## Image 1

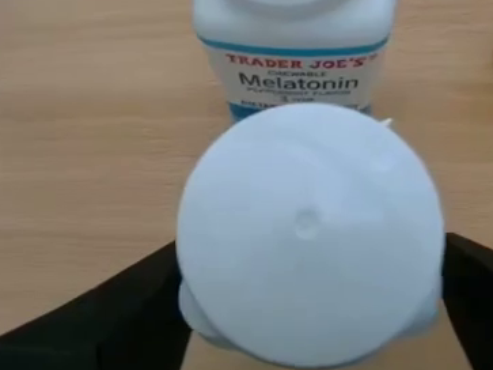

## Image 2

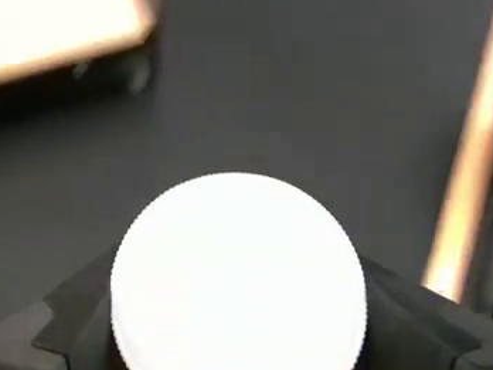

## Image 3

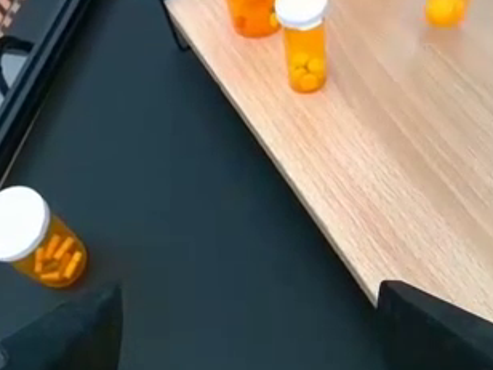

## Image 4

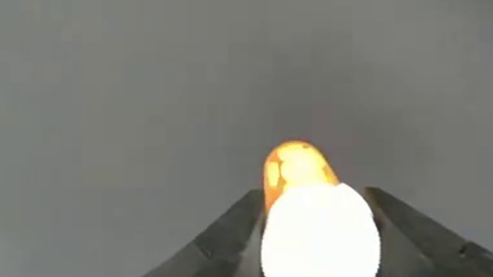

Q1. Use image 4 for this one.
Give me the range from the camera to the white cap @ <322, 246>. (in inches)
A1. 3.4

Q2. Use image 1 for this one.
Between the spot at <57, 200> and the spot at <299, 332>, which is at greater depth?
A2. spot at <57, 200>

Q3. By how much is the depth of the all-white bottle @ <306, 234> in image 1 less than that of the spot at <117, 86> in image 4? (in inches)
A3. 4.9

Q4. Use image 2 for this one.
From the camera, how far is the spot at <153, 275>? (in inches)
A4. 2.9

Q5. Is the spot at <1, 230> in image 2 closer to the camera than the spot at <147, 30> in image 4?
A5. no

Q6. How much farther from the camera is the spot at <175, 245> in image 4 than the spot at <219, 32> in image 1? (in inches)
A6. 3.6

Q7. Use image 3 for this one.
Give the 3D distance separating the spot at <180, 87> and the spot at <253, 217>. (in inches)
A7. 5.0

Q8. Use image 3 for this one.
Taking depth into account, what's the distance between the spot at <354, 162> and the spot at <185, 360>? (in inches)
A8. 6.0

